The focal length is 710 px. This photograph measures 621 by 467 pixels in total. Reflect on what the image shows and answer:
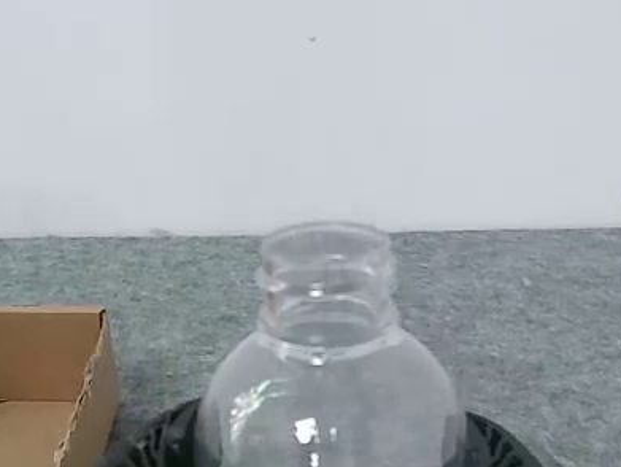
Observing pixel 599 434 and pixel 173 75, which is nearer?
pixel 599 434

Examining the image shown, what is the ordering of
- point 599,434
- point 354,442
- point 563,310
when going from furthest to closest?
point 563,310 > point 599,434 > point 354,442

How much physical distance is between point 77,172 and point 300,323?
413mm

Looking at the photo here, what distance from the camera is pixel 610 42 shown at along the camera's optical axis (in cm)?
46.7

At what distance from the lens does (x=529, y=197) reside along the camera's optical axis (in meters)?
0.519

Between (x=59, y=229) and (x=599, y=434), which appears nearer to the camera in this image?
(x=599, y=434)

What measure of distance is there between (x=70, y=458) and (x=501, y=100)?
350mm

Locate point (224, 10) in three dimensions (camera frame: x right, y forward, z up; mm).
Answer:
(-52, 448, 135)

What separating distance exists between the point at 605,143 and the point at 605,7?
3.69 inches

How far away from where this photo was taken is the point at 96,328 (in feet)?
1.108

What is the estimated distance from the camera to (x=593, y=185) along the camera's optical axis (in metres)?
0.517

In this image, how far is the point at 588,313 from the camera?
0.437 m

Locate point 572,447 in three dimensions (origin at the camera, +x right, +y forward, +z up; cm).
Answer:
(12.7, 33.8, -10.4)

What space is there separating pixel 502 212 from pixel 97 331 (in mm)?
311

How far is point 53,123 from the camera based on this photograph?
1.551 ft

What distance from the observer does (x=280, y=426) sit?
10.7 centimetres

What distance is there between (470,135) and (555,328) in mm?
147

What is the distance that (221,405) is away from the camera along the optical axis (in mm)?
113

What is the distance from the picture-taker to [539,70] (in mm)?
474

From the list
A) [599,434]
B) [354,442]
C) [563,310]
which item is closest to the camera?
[354,442]

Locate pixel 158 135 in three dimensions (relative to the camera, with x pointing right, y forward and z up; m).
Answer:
(-0.100, 0.482, 0.064)

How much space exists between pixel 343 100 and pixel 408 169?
68 millimetres

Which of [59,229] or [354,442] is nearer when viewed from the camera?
[354,442]
